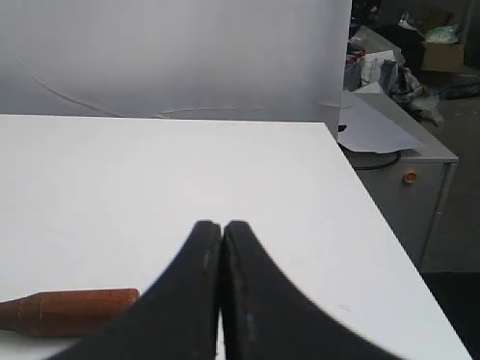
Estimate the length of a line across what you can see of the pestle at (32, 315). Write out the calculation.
Actual size ≈ 2.8 cm
Edge pixels: (32, 295), (33, 335)
Apparent size = sqrt((33 - 32)^2 + (335 - 295)^2) = 40 px
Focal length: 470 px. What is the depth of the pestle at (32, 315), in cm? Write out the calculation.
Distance from the camera = focal length * actual size / apparent size = 470 * 2.8 / 40 = 32.9 cm
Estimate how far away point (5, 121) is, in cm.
68.9
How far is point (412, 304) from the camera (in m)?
0.40
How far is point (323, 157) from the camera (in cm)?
64.0
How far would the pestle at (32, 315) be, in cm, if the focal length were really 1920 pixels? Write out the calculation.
Distance from the camera = focal length * actual size / apparent size = 1920 * 2.8 / 40 = 134.4 cm
